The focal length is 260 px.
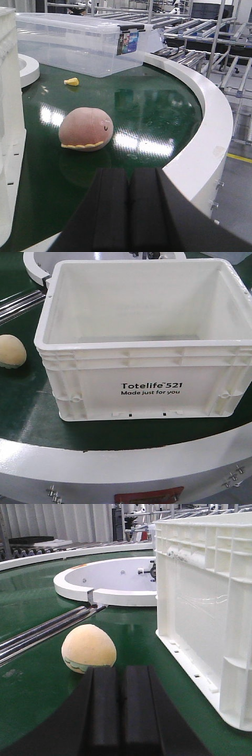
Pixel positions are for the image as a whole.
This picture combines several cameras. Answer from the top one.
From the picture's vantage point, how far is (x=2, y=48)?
295 millimetres

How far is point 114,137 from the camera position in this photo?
0.511 m

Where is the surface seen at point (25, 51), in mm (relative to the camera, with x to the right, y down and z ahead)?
(-405, -304, 1053)

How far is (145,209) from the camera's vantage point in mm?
90

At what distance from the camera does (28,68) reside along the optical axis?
0.802m

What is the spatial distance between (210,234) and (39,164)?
37.6cm

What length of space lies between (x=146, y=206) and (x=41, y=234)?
240mm

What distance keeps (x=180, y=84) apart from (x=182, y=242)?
0.859 m

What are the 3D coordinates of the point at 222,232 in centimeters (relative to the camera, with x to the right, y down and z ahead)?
(2.6, 2.9, 7.2)

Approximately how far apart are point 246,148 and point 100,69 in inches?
70.67

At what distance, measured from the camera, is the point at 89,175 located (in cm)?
39.4

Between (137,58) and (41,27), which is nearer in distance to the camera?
(41,27)

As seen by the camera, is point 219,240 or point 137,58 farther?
point 137,58

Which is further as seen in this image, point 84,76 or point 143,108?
point 84,76

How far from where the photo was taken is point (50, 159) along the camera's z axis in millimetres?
426

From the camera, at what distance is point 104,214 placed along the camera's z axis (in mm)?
85

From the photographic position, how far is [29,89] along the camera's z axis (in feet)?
2.421
